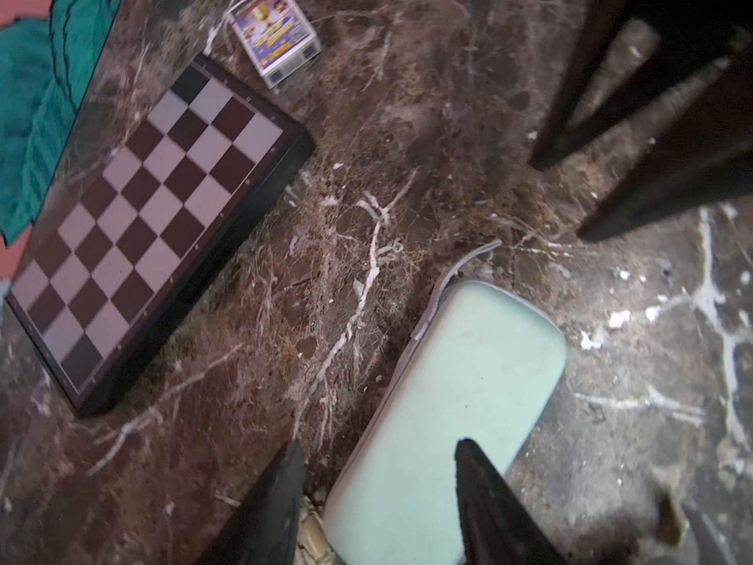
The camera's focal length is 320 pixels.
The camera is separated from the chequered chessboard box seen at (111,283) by 26.8 cm.
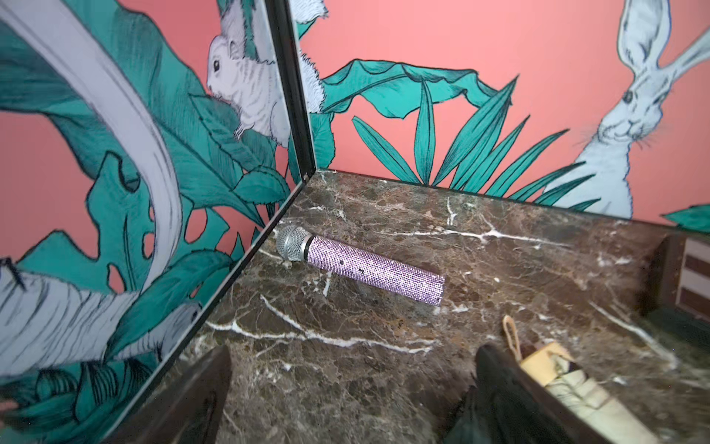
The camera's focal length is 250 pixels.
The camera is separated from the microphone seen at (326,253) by 34.0 cm.
